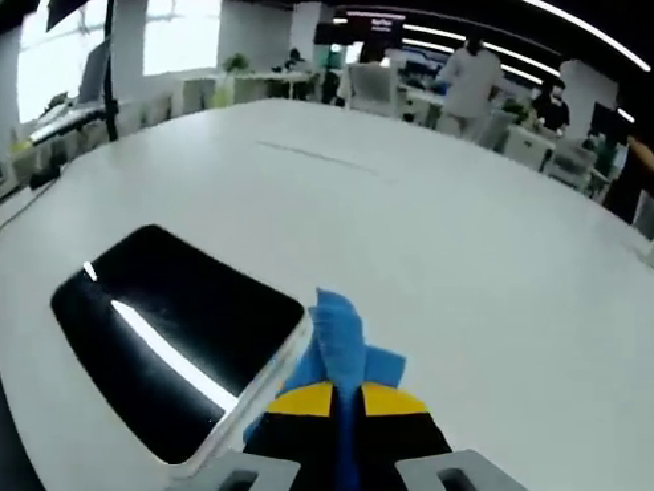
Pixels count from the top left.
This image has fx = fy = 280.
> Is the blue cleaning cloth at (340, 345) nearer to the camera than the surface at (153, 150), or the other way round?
blue cleaning cloth at (340, 345)
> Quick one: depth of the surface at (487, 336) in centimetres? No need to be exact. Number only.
21
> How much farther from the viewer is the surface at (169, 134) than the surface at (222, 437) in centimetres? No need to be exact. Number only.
50
